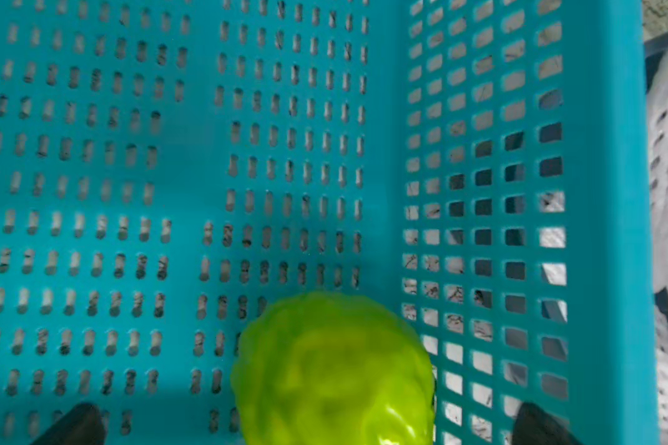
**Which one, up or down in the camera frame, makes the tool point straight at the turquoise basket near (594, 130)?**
Up

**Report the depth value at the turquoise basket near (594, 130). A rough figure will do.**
12 cm

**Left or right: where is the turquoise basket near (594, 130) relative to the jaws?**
Right

